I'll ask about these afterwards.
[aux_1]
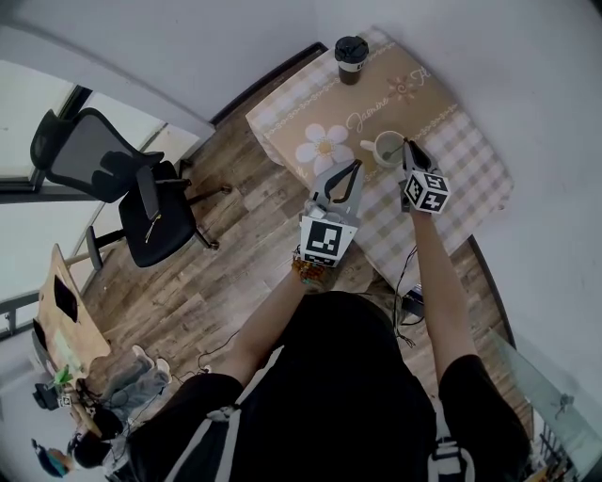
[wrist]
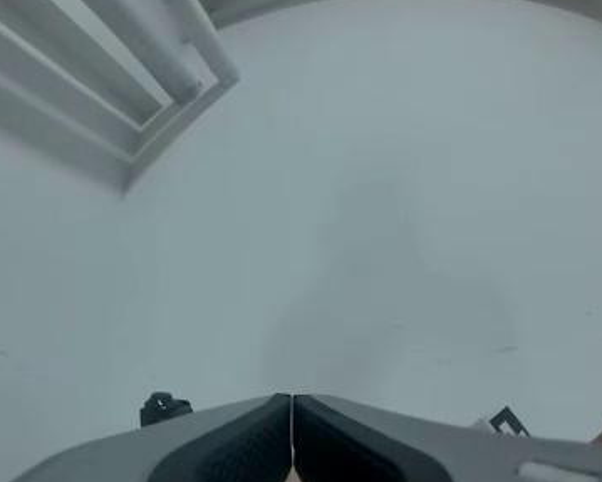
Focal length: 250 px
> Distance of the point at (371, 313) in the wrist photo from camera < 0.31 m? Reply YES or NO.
NO
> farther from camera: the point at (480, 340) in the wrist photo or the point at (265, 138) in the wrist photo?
The point at (265, 138) in the wrist photo, it's more distant.
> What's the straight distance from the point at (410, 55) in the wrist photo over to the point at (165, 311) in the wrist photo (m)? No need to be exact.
Somewhere around 1.23 m.
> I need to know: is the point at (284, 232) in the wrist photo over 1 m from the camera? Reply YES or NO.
NO
